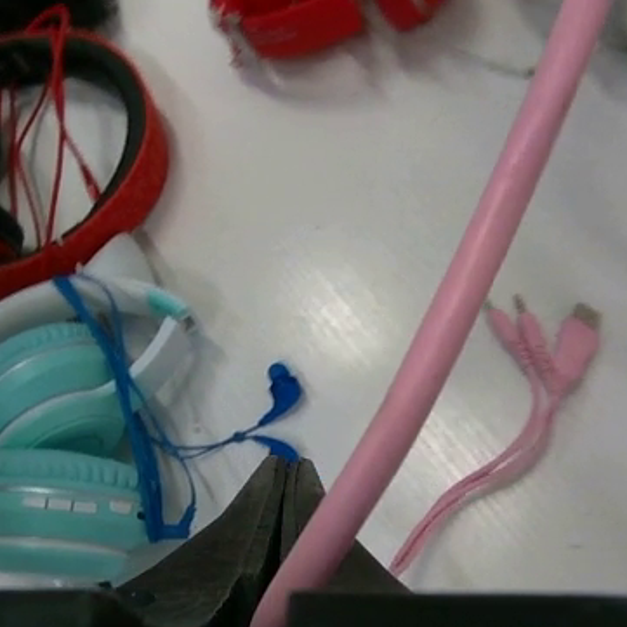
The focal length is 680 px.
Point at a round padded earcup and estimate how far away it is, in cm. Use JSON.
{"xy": [42, 391], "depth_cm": 31.1}
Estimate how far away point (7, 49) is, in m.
0.42
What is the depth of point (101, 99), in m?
0.44
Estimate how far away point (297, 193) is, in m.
0.39
